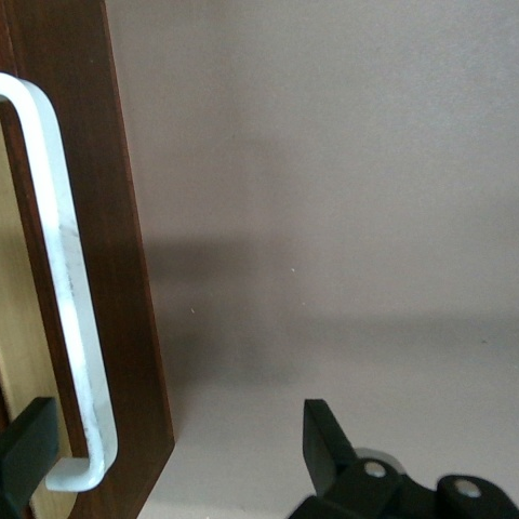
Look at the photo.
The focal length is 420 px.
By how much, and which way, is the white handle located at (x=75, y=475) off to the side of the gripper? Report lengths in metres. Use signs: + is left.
0.043
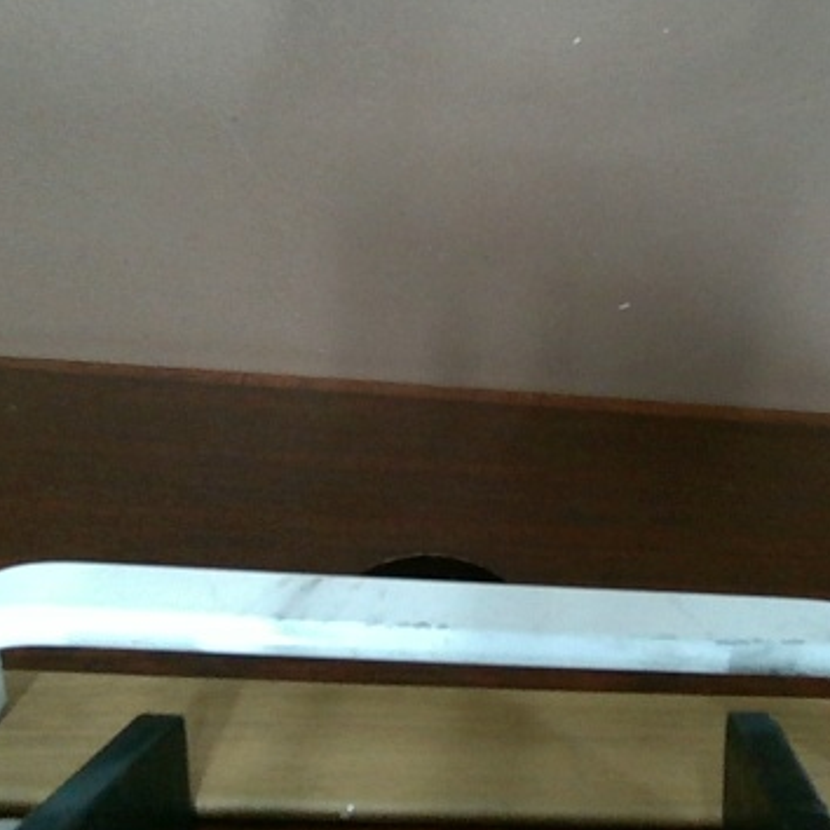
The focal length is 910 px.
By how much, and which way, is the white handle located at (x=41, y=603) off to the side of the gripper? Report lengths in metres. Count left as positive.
0.061
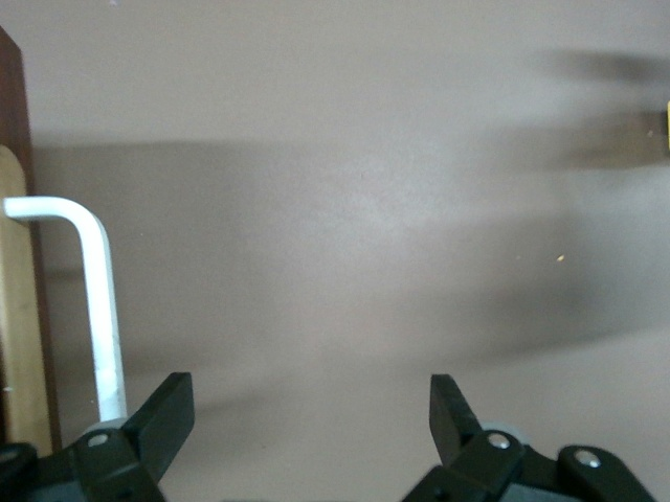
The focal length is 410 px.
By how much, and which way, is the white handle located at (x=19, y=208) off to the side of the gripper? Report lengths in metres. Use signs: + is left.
0.108
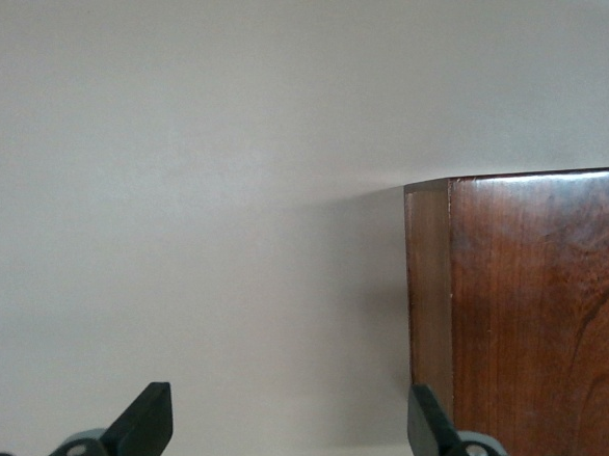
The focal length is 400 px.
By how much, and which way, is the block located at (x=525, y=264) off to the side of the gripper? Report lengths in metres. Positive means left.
-0.214
